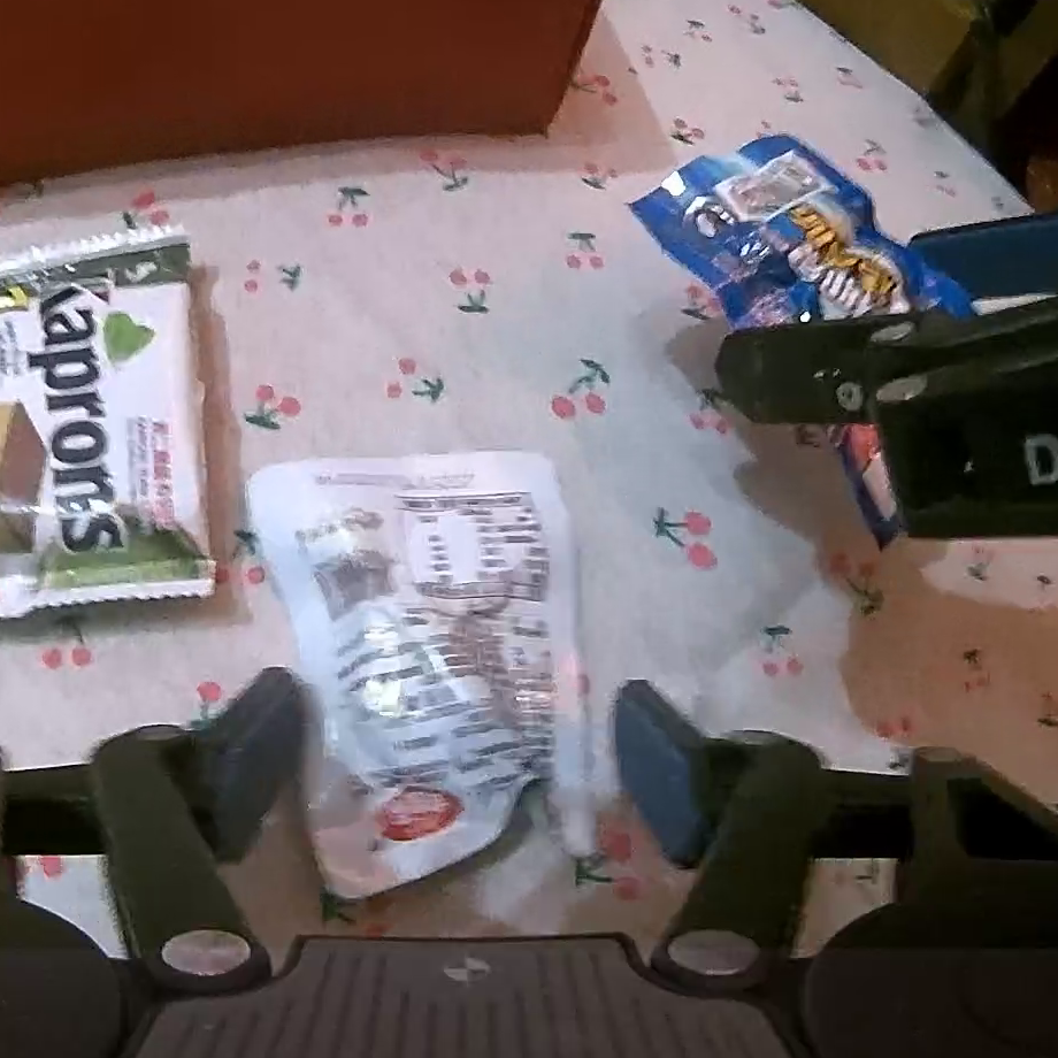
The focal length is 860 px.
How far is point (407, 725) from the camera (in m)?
0.160
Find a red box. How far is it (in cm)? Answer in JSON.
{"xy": [469, 33], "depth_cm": 19.2}
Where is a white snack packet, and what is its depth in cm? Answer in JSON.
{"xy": [424, 579], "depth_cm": 17.6}
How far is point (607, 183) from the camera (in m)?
0.231
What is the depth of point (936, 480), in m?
0.094
